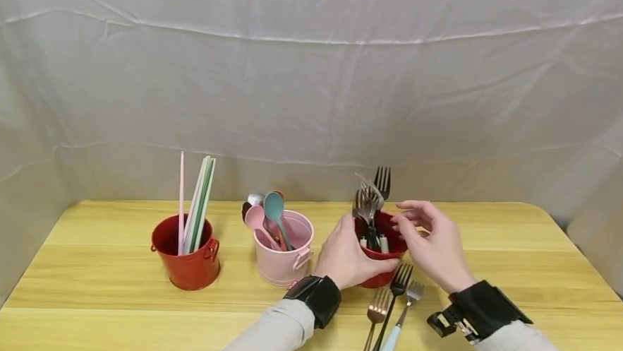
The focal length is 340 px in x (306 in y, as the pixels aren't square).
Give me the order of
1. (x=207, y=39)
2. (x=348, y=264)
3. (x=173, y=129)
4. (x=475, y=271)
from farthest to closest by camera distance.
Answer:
(x=475, y=271) > (x=173, y=129) > (x=348, y=264) > (x=207, y=39)

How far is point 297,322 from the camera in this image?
39.1cm

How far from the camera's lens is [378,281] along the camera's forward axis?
22.97 inches

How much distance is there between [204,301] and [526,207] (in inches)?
26.51

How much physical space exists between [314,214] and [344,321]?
0.261 m

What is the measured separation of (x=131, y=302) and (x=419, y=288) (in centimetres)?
48.1

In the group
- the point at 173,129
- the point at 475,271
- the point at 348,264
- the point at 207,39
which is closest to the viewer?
the point at 207,39

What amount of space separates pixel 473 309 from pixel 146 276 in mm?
495

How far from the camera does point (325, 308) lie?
41.7 centimetres

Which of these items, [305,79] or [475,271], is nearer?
[305,79]

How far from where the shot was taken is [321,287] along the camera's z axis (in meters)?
0.425

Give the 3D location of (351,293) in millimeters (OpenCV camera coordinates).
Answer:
(65, 216, 563)

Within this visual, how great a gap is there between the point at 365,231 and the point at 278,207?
15.1 cm

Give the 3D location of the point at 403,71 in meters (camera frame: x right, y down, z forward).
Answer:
(0.126, -0.159, 0.510)

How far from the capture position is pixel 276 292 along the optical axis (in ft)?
1.836

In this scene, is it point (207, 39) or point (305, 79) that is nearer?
point (207, 39)

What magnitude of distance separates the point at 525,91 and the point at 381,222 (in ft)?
0.962

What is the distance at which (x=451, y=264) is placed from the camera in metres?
0.446

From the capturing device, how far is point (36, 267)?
534 mm

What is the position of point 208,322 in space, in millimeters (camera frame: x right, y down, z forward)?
(-159, 254, 494)

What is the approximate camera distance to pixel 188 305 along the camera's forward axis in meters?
0.516

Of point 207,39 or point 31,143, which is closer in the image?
point 207,39

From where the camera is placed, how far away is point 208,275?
539 mm
